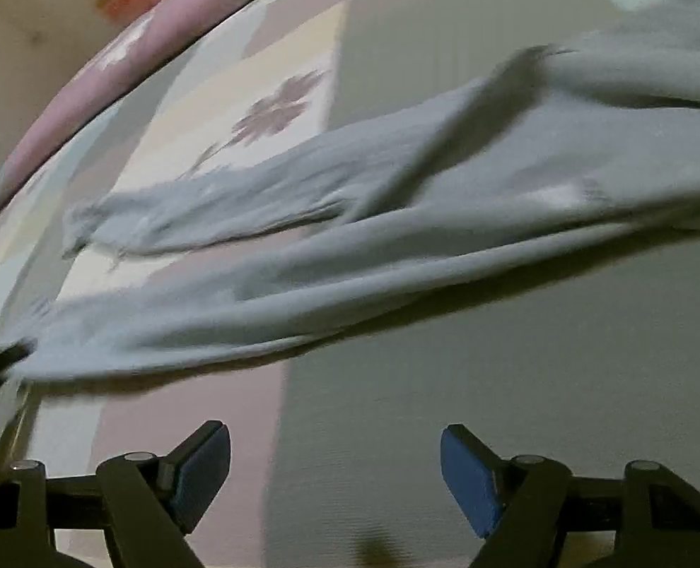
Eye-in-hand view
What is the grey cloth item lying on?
A patterned, multicoloured cover
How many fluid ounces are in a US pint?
There are 16 US fluid ounces in a US pint.
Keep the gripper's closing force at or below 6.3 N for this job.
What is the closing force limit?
The closing force limit is 6.3 N.
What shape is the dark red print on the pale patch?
Like a flower
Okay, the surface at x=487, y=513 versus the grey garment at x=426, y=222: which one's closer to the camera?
surface at x=487, y=513
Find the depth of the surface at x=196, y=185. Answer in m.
0.460
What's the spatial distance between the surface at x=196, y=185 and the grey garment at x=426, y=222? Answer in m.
0.285
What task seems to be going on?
The gripper seems to be handling a piece of clothing laid out on a bed, perhaps to fold it.
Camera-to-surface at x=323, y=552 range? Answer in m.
0.189
